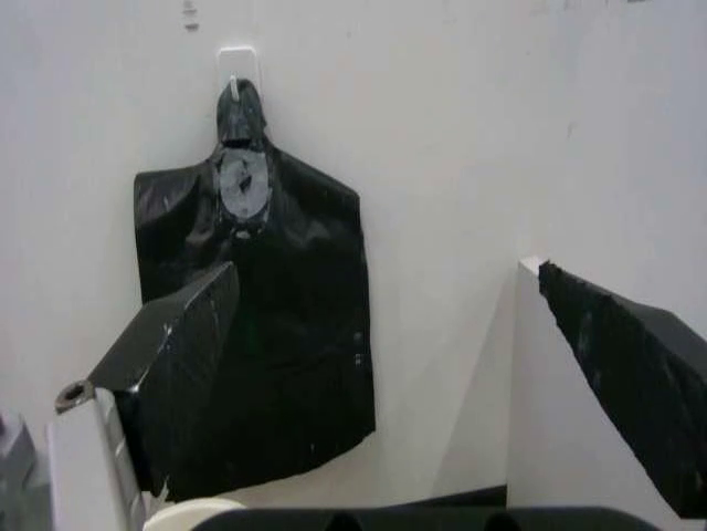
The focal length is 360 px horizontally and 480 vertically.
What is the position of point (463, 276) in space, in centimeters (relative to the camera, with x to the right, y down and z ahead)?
(15.3, 0.8, 48.3)

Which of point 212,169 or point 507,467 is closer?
point 212,169

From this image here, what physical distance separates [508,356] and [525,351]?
33 mm

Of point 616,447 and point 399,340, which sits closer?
point 616,447

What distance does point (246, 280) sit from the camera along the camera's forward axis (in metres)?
0.437

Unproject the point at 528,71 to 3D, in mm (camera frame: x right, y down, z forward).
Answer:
(218, -179, 433)

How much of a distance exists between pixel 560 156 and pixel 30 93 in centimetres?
64.9

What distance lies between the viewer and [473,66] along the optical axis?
1.410 ft

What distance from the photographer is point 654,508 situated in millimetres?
290

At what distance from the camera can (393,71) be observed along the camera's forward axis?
42.7cm

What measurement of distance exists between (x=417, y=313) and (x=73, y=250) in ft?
1.494

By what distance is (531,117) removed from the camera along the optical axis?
1.461 ft

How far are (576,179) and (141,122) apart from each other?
549 mm

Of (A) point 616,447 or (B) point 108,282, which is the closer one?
(A) point 616,447

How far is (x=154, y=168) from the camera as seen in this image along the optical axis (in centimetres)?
44.1

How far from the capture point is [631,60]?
0.436 metres

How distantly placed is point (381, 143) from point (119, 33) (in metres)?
0.318

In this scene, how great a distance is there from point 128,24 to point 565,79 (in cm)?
52.0

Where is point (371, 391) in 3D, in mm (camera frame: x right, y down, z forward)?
(30, 126, 490)

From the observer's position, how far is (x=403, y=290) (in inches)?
19.07

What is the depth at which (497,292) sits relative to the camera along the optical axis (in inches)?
19.32
